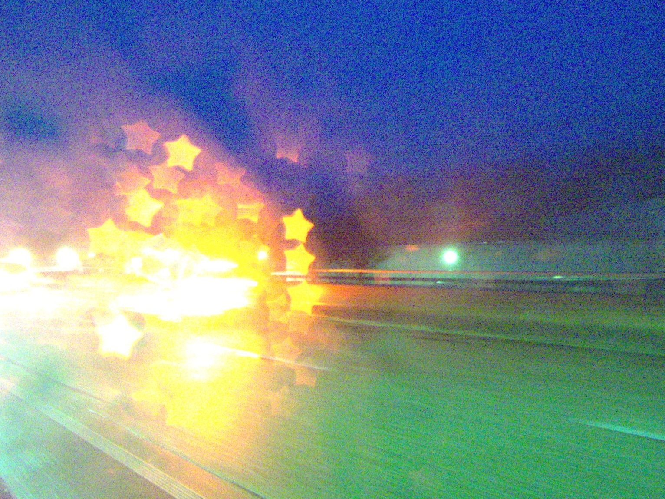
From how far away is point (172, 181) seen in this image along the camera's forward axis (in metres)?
20.3

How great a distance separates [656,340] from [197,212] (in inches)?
2729

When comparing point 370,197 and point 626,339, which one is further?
point 370,197

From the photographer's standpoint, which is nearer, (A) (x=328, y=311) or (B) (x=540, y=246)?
(A) (x=328, y=311)

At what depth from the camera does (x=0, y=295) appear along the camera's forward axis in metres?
18.9

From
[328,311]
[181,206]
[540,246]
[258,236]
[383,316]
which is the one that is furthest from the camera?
[540,246]

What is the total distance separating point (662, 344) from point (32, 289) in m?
23.2

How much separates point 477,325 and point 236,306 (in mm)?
4791

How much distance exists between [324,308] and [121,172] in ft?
40.2

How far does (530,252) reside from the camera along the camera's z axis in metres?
61.8

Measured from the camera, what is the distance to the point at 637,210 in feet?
217

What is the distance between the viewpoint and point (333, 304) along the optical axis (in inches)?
398

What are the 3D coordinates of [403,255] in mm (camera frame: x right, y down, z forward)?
(10455, 863, 64902)

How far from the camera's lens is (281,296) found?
11.2 metres

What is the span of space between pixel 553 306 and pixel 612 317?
32.2 inches

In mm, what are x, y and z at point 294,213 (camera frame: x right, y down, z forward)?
(-2359, -2168, 26785)

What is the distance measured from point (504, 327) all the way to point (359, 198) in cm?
3551

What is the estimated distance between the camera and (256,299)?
9590 mm

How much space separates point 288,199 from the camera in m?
24.8

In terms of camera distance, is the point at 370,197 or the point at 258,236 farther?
the point at 258,236

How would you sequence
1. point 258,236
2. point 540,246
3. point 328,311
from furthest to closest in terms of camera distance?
point 540,246
point 258,236
point 328,311

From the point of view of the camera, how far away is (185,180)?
19354mm

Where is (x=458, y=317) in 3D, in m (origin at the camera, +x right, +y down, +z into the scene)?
(2.35, 1.24, 8.18)
